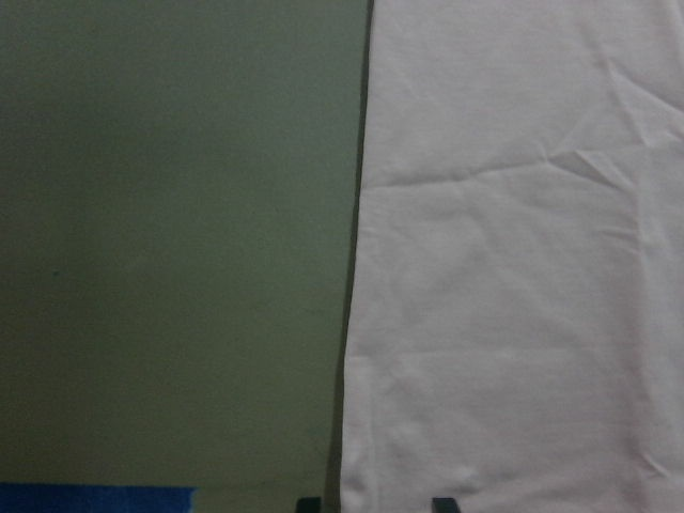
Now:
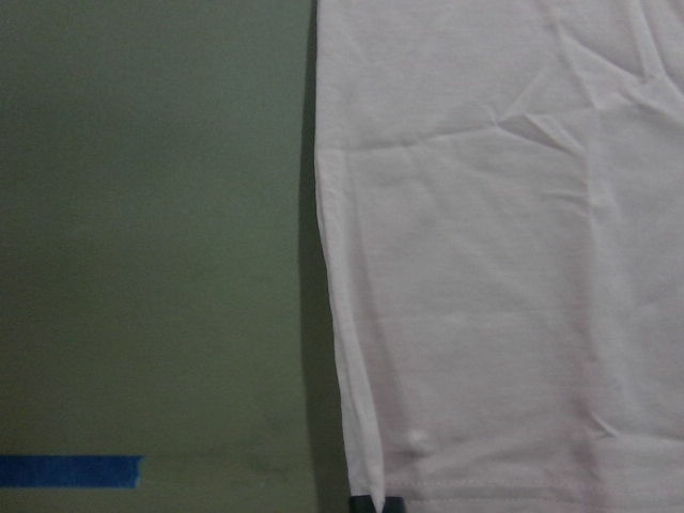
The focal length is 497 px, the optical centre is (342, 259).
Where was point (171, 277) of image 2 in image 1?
[225, 309]
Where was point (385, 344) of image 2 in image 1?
[435, 379]
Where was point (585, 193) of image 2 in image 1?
[635, 231]
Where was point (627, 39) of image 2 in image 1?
[677, 75]
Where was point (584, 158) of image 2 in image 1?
[634, 195]
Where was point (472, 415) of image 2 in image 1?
[522, 452]
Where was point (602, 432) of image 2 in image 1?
[653, 472]
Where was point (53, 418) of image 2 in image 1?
[109, 447]
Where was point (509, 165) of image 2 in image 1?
[559, 201]
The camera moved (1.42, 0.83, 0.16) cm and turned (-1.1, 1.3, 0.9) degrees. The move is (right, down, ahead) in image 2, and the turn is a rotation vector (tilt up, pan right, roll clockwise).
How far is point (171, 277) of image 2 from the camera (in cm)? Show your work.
Match in image 1: (225, 309)
Lens distortion: small
With the camera's turn undone = (225, 309) rotated by (1.1, -1.3, -0.9) degrees = (214, 302)
Disparity in x = 214 - 171 = 43 px
Pixels from centre = 214 - 342 = -128 px
Depth = (focal length × move right - pixels from centre × move ahead) / disparity = (497 × 1.42 - (-128) × 0.16) / 43 = (705.74 - (-20.48)) / 43 = 726.22 / 43 = 16.9 cm
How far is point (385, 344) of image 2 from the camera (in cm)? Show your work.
Match in image 1: (435, 379)
Lens distortion: small
With the camera's turn undone = (435, 379) rotated by (1.1, -1.3, -0.9) degrees = (425, 367)
Disparity in x = 425 - 385 = 40 px
Pixels from centre = 425 - 342 = 83 px
Depth = (focal length × move right - pixels from centre × move ahead) / disparity = (497 × 1.42 - 83 × 0.16) / 40 = (705.74 - 13.28) / 40 = 692.46 / 40 = 17.3 cm
